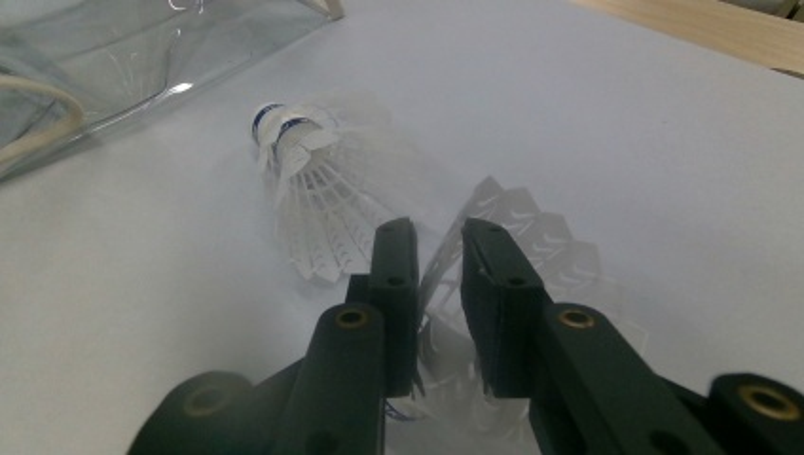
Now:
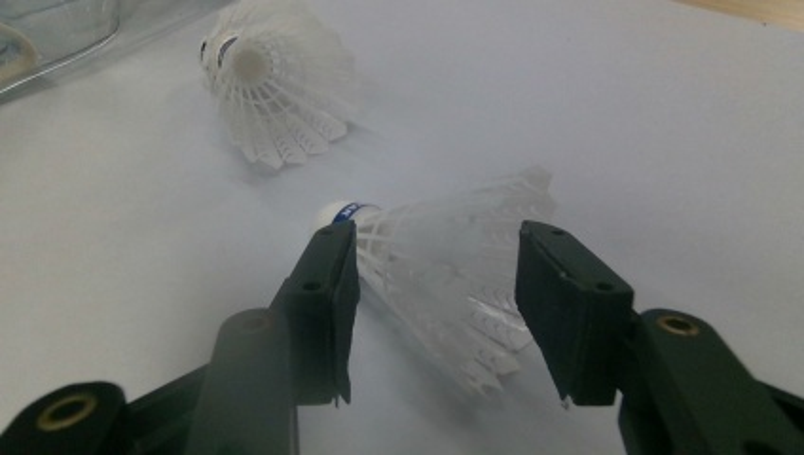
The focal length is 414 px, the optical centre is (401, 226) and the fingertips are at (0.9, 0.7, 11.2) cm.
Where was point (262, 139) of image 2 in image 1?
[318, 242]
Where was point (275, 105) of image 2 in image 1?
[332, 195]
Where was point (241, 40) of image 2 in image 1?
[304, 124]
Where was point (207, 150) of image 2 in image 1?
[257, 245]
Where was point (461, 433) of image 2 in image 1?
out of view
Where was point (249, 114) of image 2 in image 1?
[304, 209]
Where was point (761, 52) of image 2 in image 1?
out of view
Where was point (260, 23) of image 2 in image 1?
[326, 107]
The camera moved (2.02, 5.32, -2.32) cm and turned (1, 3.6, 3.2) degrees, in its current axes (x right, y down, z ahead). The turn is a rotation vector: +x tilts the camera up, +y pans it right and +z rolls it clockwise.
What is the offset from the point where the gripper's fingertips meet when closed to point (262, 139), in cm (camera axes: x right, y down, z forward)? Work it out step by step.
Match in image 1: (318, 242)
Lens distortion: small
Corrected for the turn = (318, 242) rotated by (-1, -3.6, -3.2) degrees = (292, 255)
Parallax in y = 255 - 139 = 116 px
Pixels from centre = 255 - 226 = 29 px
Depth = (focal length * move down - pixels from centre * move ahead) / parallax = (414 * 5.32 - 29 * (-2.32)) / 116 = (2202.48 - (-67.28)) / 116 = 2269.76 / 116 = 19.6 cm
Right of the camera = (x - centre x) * depth / focal length = (262 - 401) * 19.6 / 414 = -6.6 cm
Down from the camera = (y - centre y) * depth / focal length = (139 - 226) * 19.6 / 414 = -4.1 cm
From the fingertips = (right, down, depth) - fingertips = (-6.6, -4.1, 19.6) - (0.9, 0.7, 11.2) = (-7.5, -4.8, 8.4) cm
Between the fingers? no
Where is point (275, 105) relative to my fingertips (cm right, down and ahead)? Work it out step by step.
Match in image 1: (332, 195)
Lens distortion: small
Corrected for the turn = (332, 195) rotated by (-1, -3.6, -3.2) degrees = (304, 207)
Parallax in y = 207 - 105 = 102 px
Pixels from centre = 207 - 226 = -19 px
Depth = (focal length * move down - pixels from centre * move ahead) / parallax = (414 * 5.32 - (-19) * (-2.32)) / 102 = (2202.48 - 44.08) / 102 = 2158.4 / 102 = 21.2 cm
Right of the camera = (x - centre x) * depth / focal length = (275 - 401) * 21.2 / 414 = -6.5 cm
Down from the camera = (y - centre y) * depth / focal length = (105 - 226) * 21.2 / 414 = -6.2 cm
From the fingertips = (right, down, depth) - fingertips = (-6.5, -6.2, 21.2) - (0.9, 0.7, 11.2) = (-7.4, -6.9, 10.0) cm
Between the fingers? no
